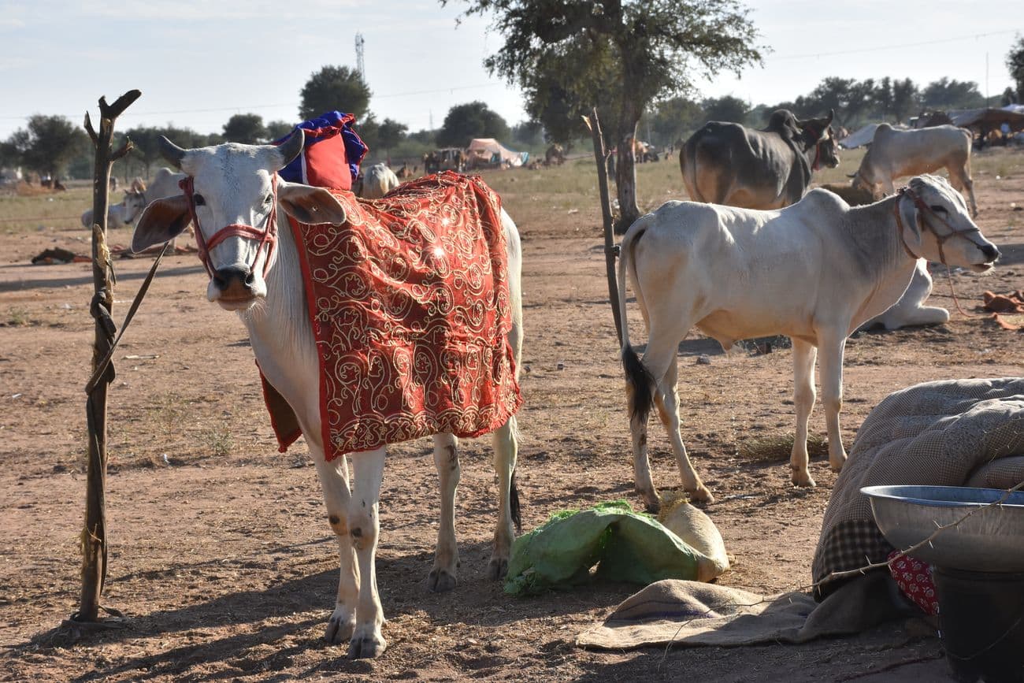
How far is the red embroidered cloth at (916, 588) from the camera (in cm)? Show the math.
Opposite edges: (894, 552), (933, 615)
Physical size ≈ 25.4 cm
Apparent size = √((933 − 894)² + (615 − 552)²) = 74 px
Focal length ≈ 1090 px
Distance from the camera = focal length × physical size ÷ apparent size = 1090 × 25.4 ÷ 74 = 374.1 cm
